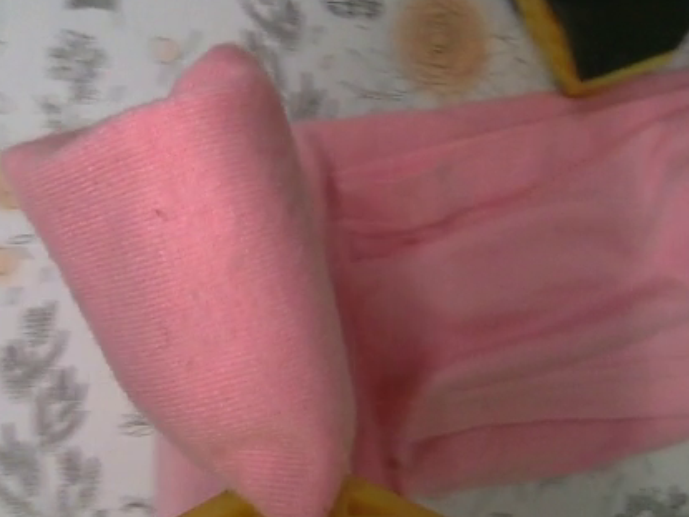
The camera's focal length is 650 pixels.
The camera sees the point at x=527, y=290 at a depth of 10.2 inches.
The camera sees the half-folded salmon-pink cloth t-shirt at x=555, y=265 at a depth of 10.3 inches.
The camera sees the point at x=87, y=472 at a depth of 8.2 inches.
